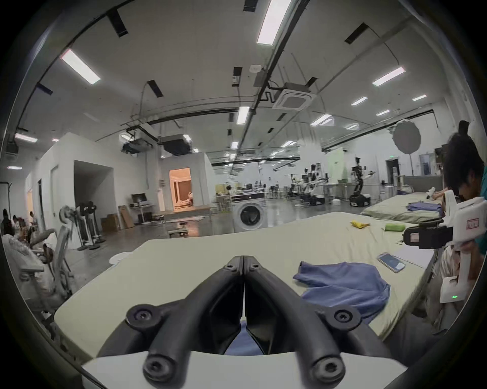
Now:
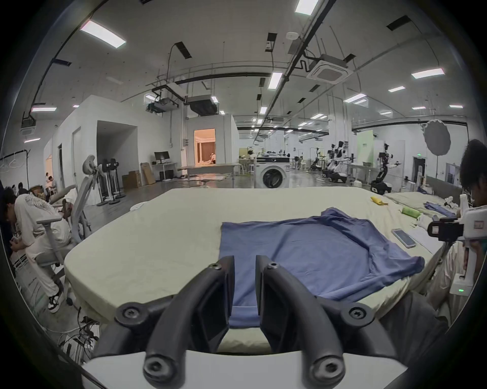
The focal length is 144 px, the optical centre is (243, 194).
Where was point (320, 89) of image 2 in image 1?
[287, 116]
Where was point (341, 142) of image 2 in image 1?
[313, 165]
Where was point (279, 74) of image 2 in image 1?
[246, 108]
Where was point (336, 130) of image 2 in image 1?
[307, 154]
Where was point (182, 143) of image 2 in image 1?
[158, 184]
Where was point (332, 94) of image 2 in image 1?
[298, 120]
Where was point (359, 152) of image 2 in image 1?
[332, 170]
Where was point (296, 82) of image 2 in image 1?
[263, 114]
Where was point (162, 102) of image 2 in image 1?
[137, 142]
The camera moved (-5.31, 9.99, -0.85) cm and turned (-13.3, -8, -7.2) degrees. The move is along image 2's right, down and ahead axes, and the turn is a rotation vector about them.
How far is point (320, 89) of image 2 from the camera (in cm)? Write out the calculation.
Same point in image 1: (287, 116)
Lens distortion: too large to triangulate
Depth by eye ≈ 622.3 cm
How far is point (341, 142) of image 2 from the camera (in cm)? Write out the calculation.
Same point in image 1: (313, 165)
Lens distortion: too large to triangulate
Depth by eye ≈ 433.0 cm
